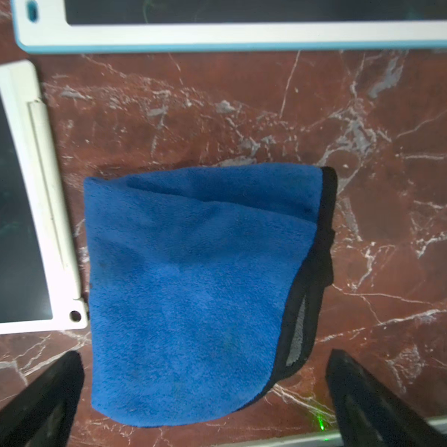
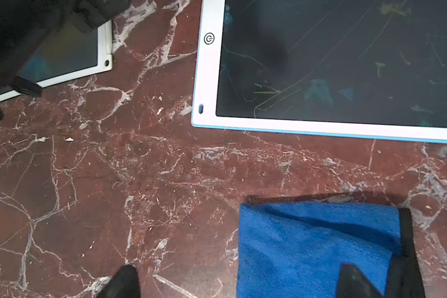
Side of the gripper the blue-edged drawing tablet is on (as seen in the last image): right
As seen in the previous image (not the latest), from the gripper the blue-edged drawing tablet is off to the left.
